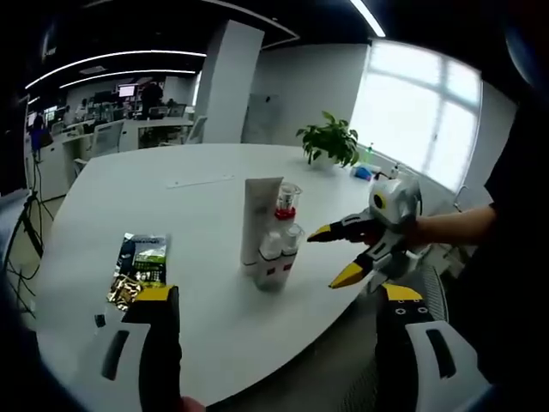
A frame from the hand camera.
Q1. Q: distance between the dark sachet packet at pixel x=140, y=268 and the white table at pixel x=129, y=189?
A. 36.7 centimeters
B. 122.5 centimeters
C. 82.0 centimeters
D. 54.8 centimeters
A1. A.

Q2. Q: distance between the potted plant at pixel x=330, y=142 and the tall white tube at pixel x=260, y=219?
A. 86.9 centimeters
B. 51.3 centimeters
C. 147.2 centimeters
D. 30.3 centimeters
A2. A.

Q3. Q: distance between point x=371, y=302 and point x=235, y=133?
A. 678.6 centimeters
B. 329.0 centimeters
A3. B.

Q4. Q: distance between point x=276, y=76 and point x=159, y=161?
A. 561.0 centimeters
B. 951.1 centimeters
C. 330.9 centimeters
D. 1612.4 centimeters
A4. C.

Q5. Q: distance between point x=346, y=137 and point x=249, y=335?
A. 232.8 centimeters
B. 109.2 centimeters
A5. B.

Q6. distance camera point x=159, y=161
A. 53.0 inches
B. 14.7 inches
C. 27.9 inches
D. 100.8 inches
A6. C.

